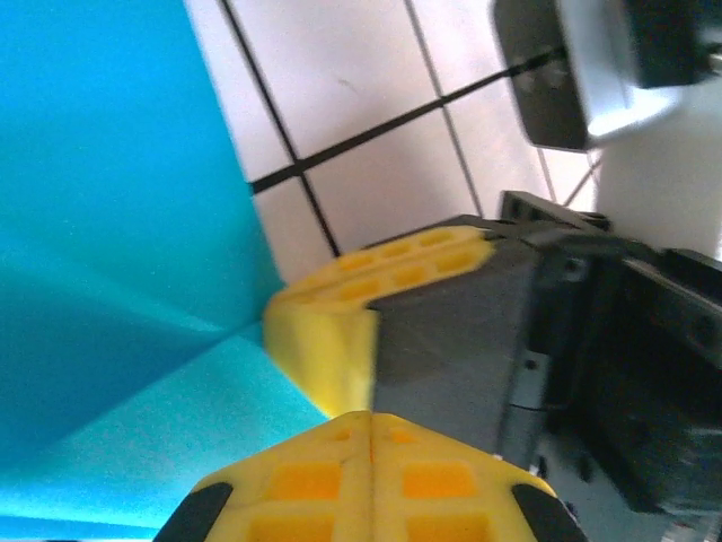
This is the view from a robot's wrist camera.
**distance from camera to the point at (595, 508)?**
roughly 0.099 m

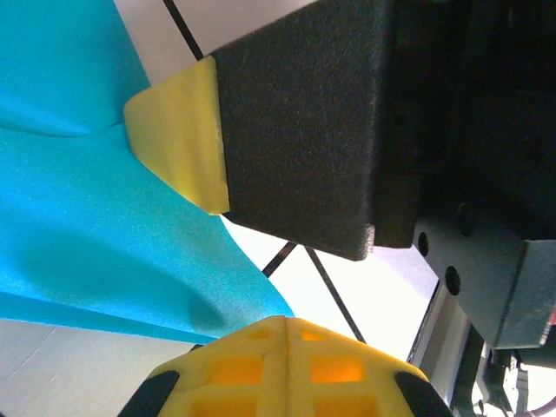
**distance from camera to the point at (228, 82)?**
roughly 0.066 m

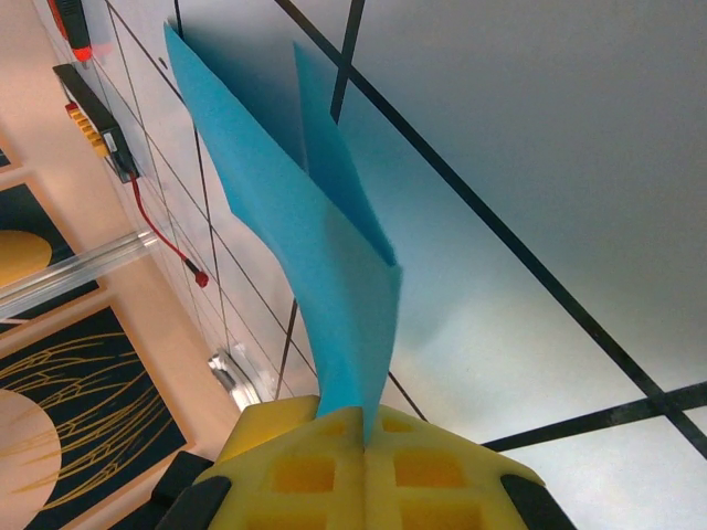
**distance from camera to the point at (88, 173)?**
roughly 0.711 m

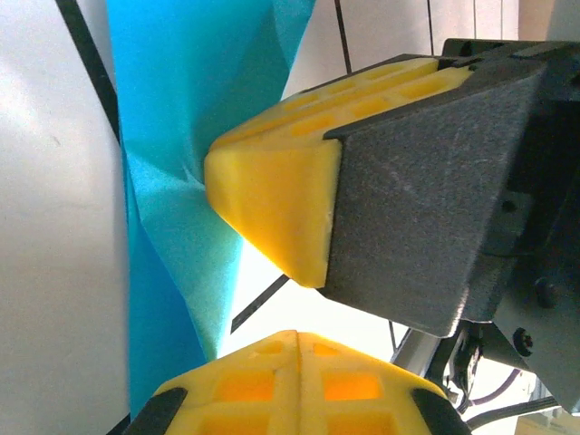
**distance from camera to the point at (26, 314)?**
roughly 0.068 m

